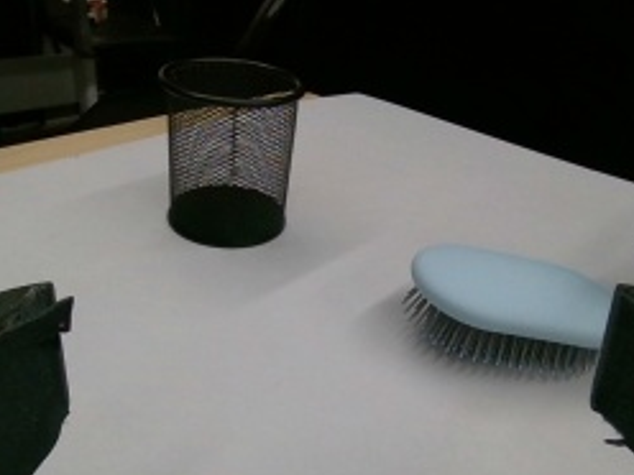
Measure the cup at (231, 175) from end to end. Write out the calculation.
Physical span ≈ 12.6 cm
Endpoints: (231, 60), (231, 246)
Span in pixels = 246 - 60 = 186 px
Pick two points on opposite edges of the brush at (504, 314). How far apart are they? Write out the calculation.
Physical span ≈ 6.4 cm
Endpoints: (494, 366), (517, 256)
Span in pixels = √((517 - 494)² + (366 - 256)²) = 112 px
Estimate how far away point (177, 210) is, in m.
0.367
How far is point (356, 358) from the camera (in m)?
0.291
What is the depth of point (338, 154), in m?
0.531
